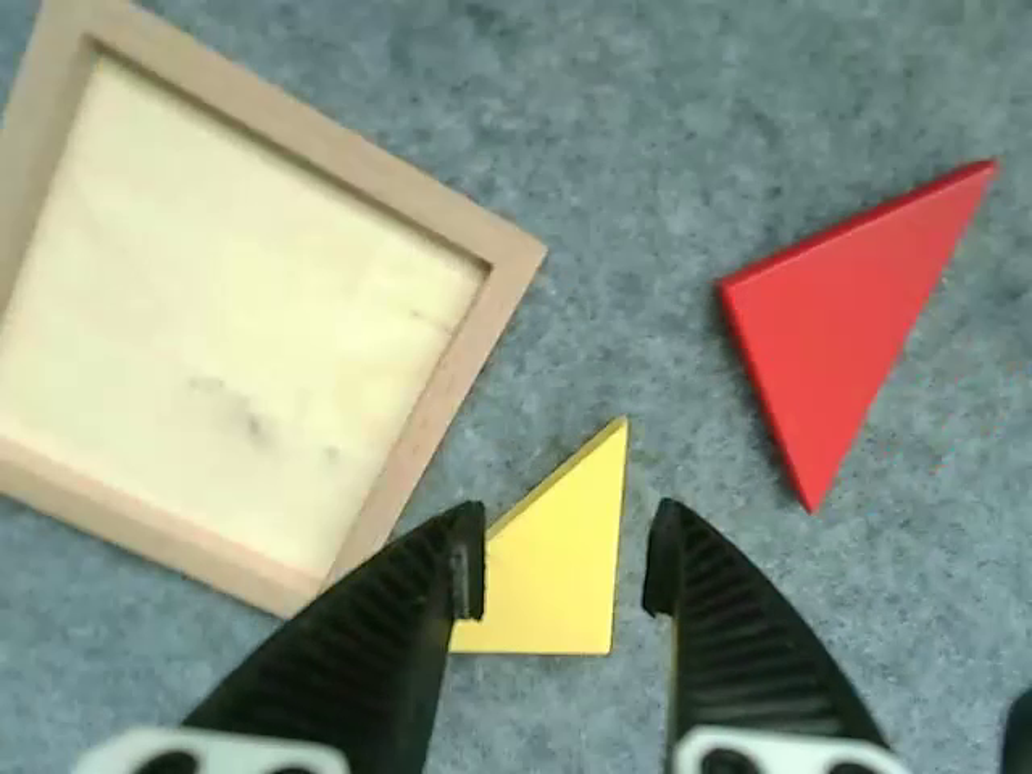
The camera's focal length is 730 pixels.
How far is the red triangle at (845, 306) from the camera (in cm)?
18.7
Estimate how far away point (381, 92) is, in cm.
17.1
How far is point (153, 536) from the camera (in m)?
0.195
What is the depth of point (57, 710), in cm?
22.2
